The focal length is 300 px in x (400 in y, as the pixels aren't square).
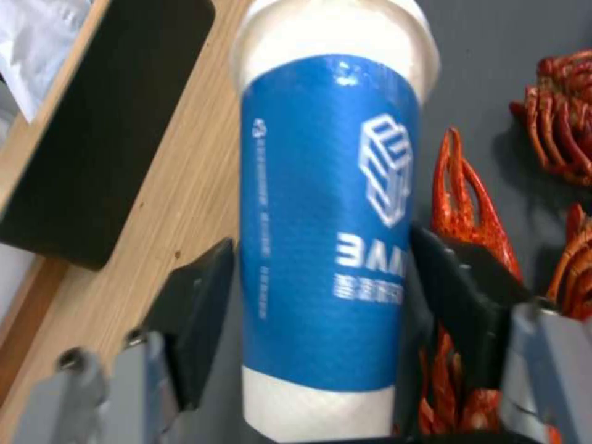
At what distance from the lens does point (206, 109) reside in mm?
276

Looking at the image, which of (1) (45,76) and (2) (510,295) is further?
(1) (45,76)

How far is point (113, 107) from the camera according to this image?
0.237m

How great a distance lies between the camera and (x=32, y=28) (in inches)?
8.89

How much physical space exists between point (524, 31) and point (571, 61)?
3.2cm

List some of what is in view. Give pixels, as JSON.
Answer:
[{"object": "cup", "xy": [327, 235]}]

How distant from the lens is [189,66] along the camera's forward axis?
0.288 meters

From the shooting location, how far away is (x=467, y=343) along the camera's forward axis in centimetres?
9.3

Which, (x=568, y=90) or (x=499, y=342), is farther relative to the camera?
(x=568, y=90)

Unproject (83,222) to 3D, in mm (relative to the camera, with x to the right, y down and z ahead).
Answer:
(-167, -1, 235)

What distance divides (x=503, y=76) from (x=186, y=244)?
229 millimetres

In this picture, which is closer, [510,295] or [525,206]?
[510,295]

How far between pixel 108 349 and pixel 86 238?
0.073 metres

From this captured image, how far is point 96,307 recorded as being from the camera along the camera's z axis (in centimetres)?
27.5

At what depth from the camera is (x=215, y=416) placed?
0.620 feet

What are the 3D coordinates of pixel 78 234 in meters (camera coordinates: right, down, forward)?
(-0.171, 0.006, 0.235)

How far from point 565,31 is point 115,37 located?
11.28 inches

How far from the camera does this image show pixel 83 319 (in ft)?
0.912
